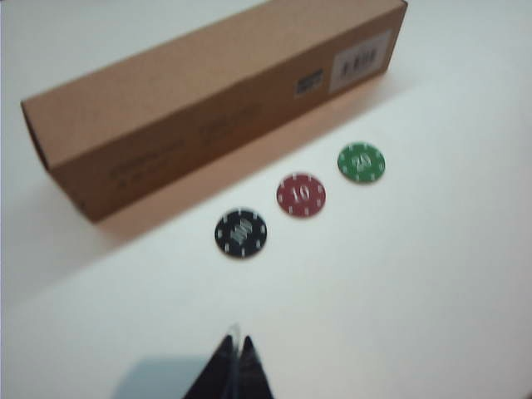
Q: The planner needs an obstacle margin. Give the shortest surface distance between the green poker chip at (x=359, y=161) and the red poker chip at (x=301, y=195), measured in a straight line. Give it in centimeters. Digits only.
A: 2.1
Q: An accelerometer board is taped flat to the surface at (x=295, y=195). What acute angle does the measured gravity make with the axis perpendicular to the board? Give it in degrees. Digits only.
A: 0
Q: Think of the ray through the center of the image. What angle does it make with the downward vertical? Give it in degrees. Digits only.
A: 29
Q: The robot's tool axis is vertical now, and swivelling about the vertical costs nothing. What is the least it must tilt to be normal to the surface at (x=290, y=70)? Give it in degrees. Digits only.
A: 86
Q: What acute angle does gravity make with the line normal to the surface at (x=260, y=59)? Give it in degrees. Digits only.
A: 0
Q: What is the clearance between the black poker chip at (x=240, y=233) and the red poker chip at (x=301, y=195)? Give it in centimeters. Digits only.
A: 1.9
